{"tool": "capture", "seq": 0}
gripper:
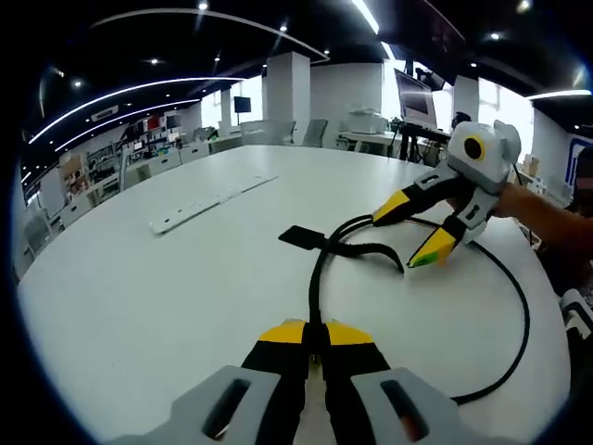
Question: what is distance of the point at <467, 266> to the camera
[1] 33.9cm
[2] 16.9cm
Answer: 2

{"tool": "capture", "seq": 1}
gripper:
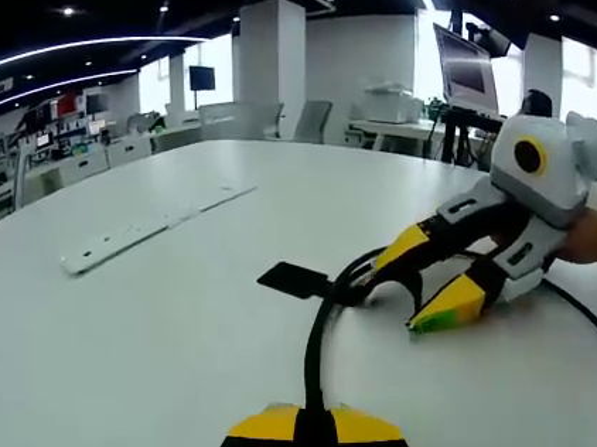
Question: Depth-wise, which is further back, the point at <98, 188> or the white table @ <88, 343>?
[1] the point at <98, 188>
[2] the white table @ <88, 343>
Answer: 1

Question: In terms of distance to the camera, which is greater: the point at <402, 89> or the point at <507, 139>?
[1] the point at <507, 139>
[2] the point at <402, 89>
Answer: 2

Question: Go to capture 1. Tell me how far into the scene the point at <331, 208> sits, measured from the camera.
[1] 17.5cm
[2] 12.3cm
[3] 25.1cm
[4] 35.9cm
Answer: 4

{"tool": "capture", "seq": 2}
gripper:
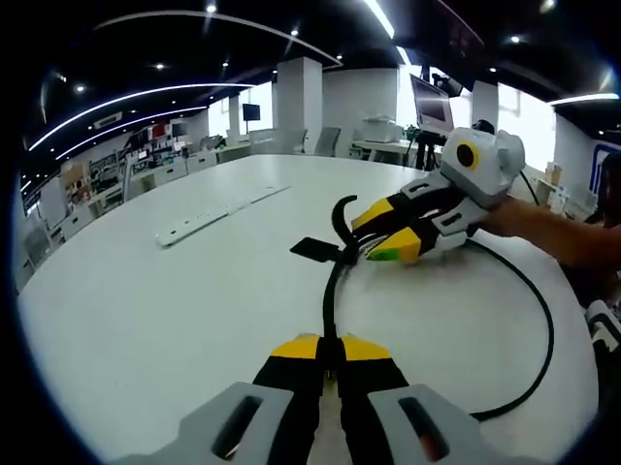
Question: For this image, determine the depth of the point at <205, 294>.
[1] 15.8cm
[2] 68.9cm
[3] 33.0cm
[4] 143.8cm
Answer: 1

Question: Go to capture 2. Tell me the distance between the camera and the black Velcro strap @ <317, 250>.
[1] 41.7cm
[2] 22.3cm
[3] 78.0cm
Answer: 2

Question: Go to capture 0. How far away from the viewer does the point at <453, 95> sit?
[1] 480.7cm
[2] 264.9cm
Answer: 2

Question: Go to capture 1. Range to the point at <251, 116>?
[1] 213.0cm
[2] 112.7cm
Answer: 1

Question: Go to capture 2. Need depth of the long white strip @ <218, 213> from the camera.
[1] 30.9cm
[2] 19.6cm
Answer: 1

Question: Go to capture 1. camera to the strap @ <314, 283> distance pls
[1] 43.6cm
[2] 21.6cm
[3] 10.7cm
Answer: 2

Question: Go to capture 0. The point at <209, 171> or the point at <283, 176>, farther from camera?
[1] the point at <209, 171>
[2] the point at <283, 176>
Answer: 1

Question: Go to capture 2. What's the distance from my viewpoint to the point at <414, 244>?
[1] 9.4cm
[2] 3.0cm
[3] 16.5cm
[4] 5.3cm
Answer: 3

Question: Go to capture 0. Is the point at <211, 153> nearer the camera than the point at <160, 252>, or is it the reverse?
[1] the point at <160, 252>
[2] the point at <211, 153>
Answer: 1

